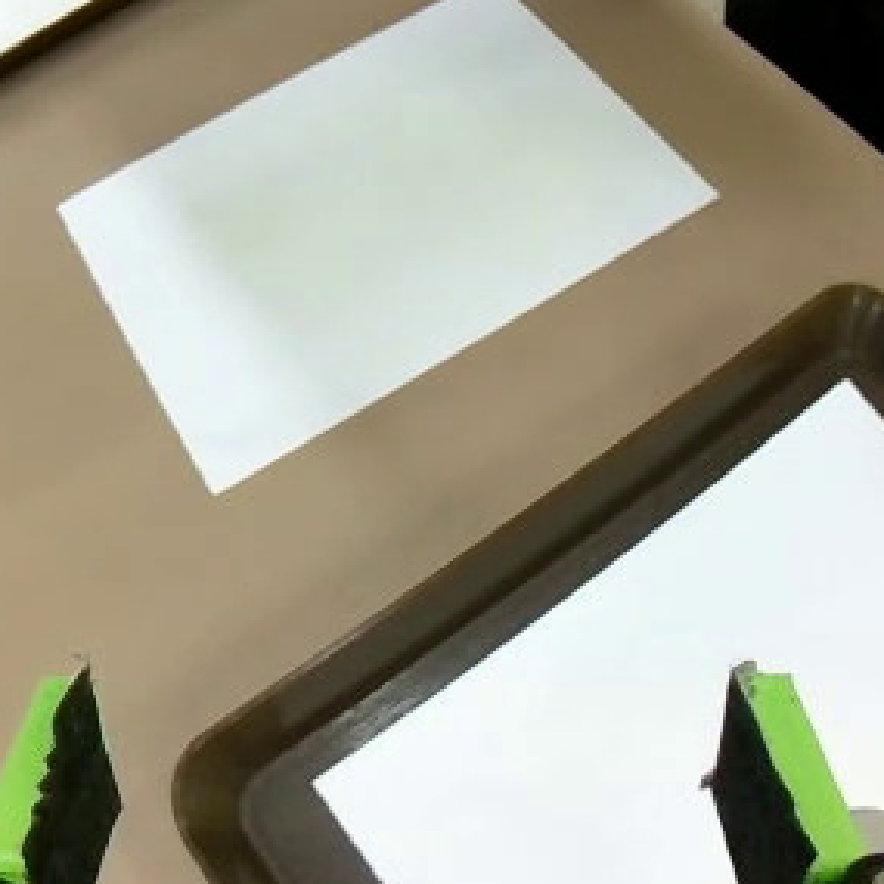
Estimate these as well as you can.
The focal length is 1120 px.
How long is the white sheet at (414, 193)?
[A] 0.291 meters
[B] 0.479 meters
A
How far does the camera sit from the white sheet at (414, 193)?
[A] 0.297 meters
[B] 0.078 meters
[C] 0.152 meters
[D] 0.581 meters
D
